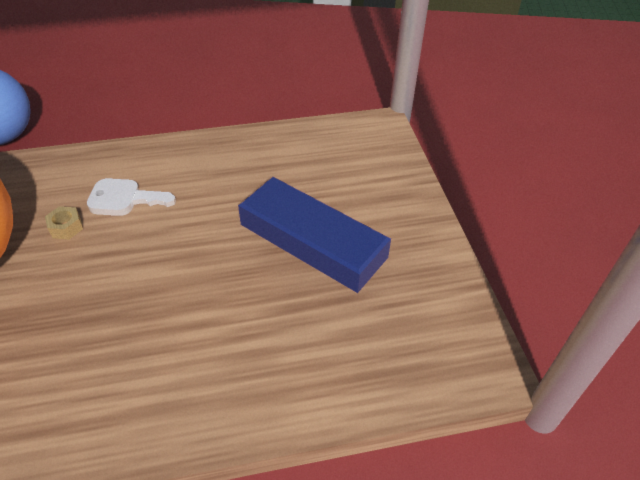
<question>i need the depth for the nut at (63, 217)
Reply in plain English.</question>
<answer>I'd estimate 248 millimetres.</answer>
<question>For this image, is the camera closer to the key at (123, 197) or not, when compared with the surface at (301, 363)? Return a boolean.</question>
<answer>False</answer>
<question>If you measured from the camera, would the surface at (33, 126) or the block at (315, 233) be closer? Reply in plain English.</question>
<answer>It looks like the block at (315, 233) is nearer.</answer>
